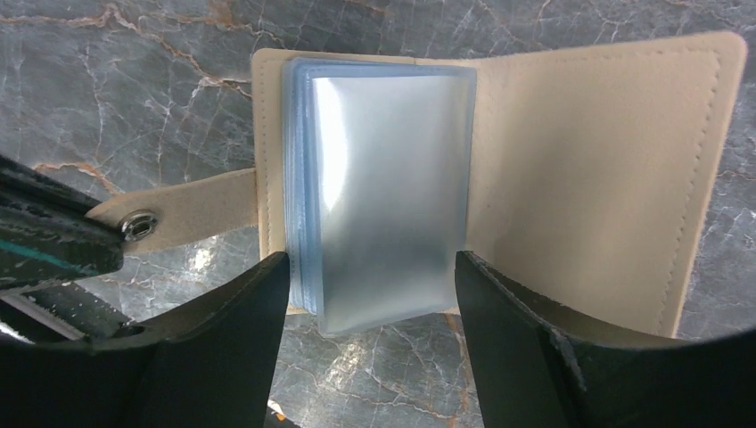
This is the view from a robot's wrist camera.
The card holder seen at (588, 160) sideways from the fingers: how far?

Looks like 6.2 cm right.

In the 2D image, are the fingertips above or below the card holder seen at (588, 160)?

In the 2D image, the fingertips are below the card holder seen at (588, 160).

